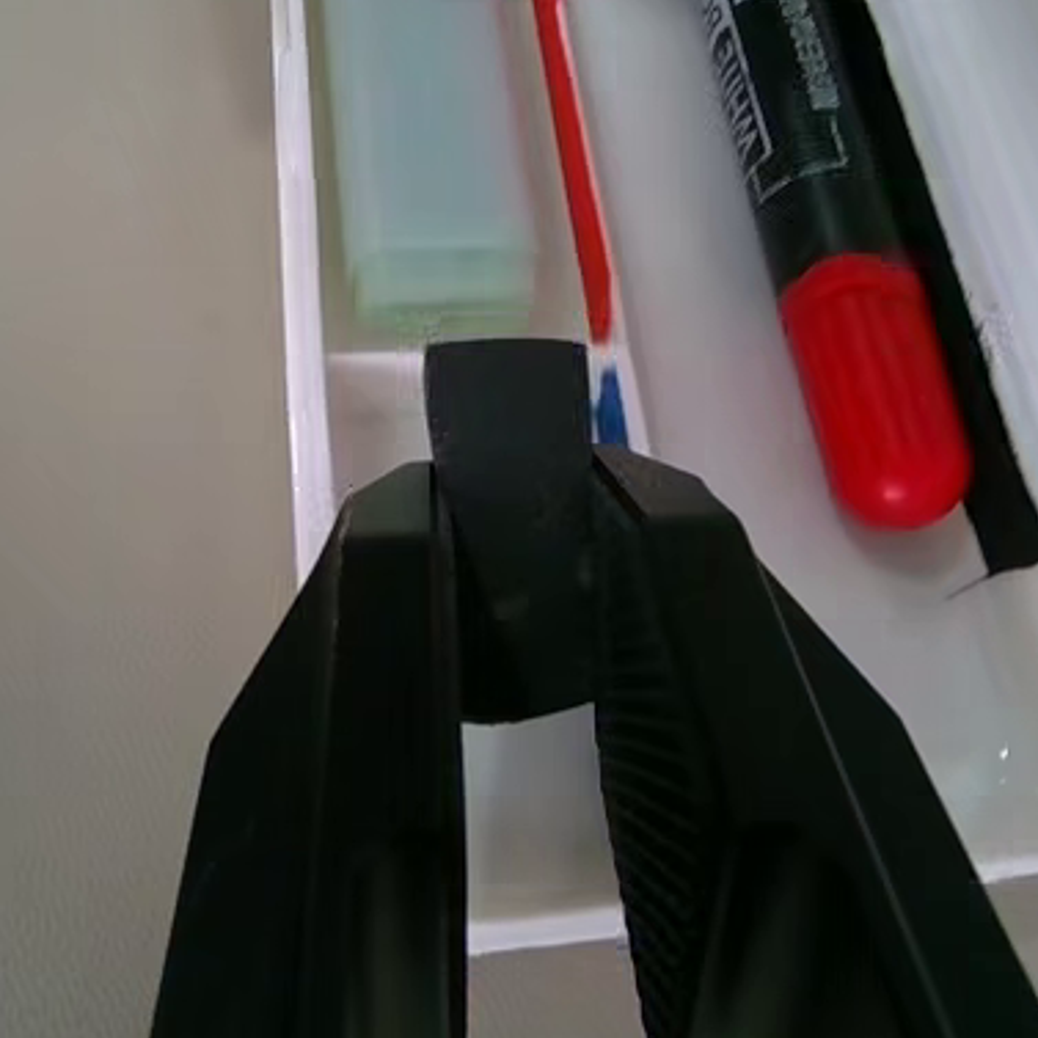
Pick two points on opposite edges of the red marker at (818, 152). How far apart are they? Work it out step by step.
True span ≈ 1.7 cm
Opposite edges: (743, 174), (865, 139)
Apparent span = √((865 − 743)² + (174 − 139)²) = 127 px
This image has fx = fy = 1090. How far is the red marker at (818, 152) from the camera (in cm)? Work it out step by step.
Depth = focal length × true span ÷ apparent span = 1090 × 1.7 ÷ 127 = 14.6 cm
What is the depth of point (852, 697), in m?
0.07
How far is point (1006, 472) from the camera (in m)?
0.14
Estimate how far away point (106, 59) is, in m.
0.17
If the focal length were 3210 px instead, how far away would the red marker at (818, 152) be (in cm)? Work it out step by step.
Depth = focal length × true span ÷ apparent span = 3210 × 1.7 ÷ 127 = 43.0 cm
